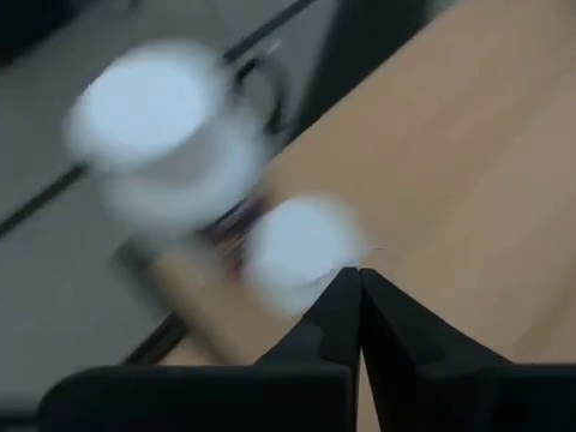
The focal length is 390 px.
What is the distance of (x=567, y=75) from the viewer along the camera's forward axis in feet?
0.93

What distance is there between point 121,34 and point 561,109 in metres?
2.07

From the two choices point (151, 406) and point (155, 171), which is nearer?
point (151, 406)

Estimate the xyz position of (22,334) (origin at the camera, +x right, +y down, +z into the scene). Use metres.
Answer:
(-0.846, 0.379, 1.313)

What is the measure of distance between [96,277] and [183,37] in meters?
1.16

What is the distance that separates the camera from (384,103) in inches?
11.43

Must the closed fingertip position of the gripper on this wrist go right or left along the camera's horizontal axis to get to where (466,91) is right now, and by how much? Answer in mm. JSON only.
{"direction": "right", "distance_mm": 116}

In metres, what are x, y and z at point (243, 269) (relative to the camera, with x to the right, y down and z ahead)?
(-0.025, 0.030, 0.222)

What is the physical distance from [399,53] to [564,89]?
131 millimetres

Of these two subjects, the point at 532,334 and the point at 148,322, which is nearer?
the point at 532,334

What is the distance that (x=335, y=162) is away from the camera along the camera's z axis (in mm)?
272

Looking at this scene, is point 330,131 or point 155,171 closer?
point 155,171

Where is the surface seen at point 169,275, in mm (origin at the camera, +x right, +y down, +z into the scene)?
(-73, 37, 252)

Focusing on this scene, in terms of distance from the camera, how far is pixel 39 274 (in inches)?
55.38

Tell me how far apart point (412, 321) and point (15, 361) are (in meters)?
1.54

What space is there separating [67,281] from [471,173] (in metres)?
1.44

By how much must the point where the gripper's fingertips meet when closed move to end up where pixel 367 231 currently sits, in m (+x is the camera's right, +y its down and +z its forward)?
(0.031, -0.010, 0.139)

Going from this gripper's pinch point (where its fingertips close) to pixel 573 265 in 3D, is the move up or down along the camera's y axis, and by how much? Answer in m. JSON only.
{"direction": "down", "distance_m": 0.029}

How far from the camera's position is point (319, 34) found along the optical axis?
175.9 cm

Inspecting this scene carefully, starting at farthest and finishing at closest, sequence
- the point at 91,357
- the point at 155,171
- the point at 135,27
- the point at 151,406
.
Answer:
the point at 135,27, the point at 91,357, the point at 155,171, the point at 151,406

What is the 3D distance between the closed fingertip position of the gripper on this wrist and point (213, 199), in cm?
7.8

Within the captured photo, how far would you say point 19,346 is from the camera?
4.256ft

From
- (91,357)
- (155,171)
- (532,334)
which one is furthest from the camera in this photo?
(91,357)

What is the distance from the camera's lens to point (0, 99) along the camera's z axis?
1.83 m

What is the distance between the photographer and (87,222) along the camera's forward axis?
1.48 meters

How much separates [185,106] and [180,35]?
6.424ft

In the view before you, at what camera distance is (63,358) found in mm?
1258
